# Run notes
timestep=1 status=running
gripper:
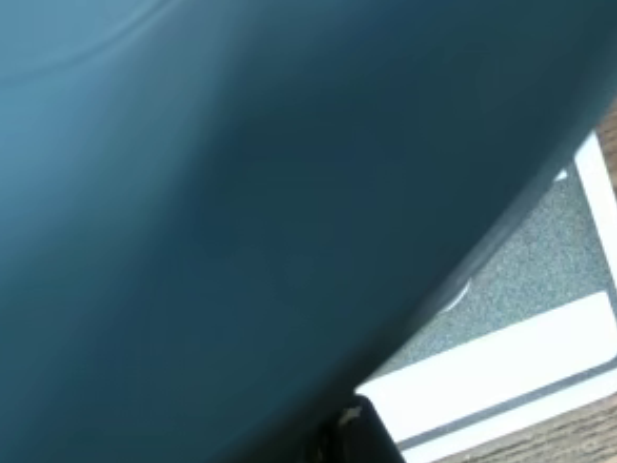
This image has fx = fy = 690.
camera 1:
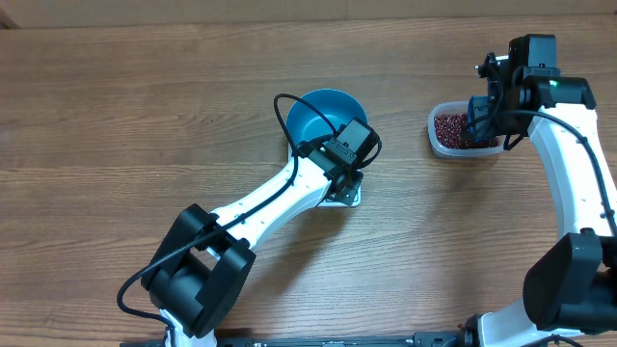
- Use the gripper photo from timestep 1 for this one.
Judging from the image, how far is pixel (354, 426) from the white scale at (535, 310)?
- Approx. 2 inches.
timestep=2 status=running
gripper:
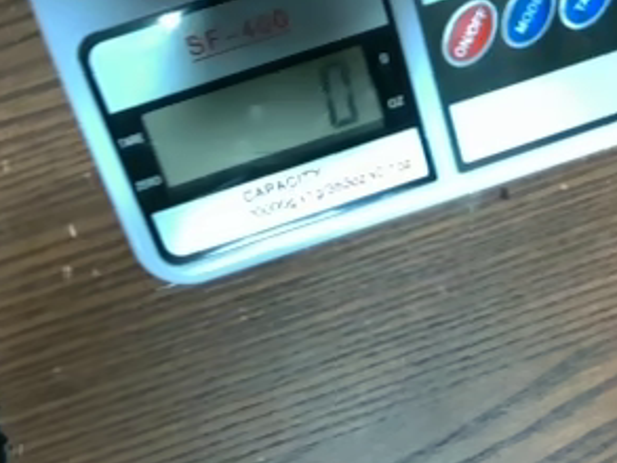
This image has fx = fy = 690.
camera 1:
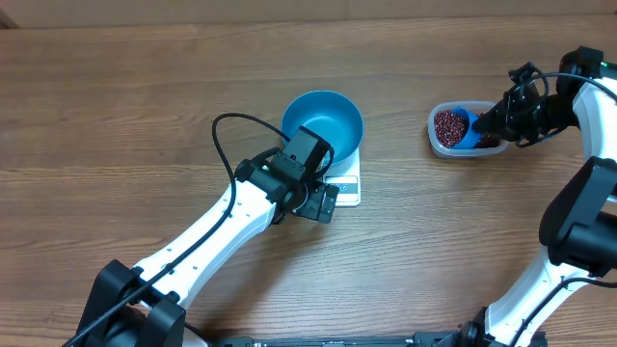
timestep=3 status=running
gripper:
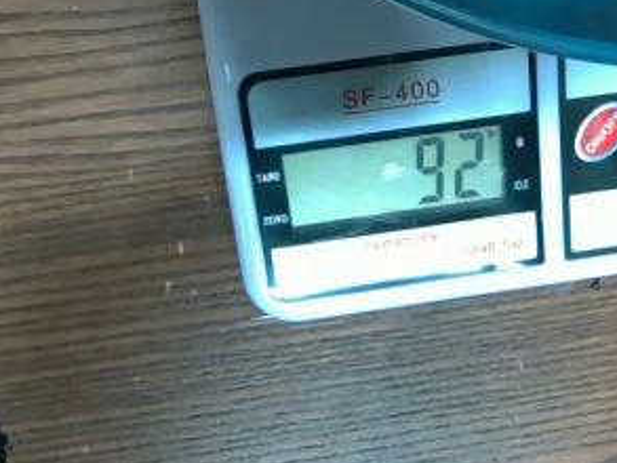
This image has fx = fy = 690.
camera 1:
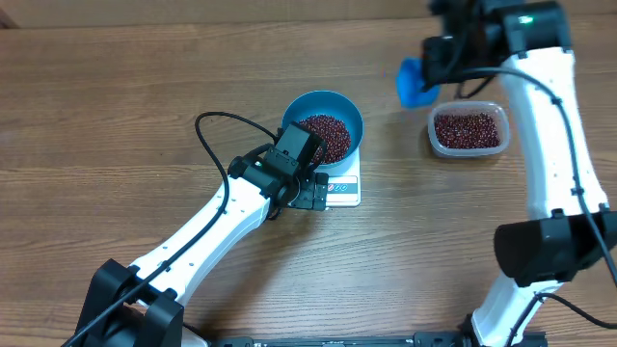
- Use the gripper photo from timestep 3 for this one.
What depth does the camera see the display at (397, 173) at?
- Approx. 6 inches.
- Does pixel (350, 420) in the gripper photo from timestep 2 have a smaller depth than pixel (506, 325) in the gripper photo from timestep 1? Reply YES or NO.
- NO.
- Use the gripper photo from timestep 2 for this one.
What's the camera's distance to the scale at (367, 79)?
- Approx. 6 inches.
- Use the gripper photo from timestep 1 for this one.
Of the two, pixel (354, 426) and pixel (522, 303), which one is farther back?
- Pixel (522, 303).
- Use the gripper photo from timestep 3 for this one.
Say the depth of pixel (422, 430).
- Approx. 8 inches.
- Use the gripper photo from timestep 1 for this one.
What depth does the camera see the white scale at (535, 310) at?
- Approx. 5 inches.
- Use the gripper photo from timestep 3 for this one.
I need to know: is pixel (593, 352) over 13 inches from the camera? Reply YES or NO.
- NO.
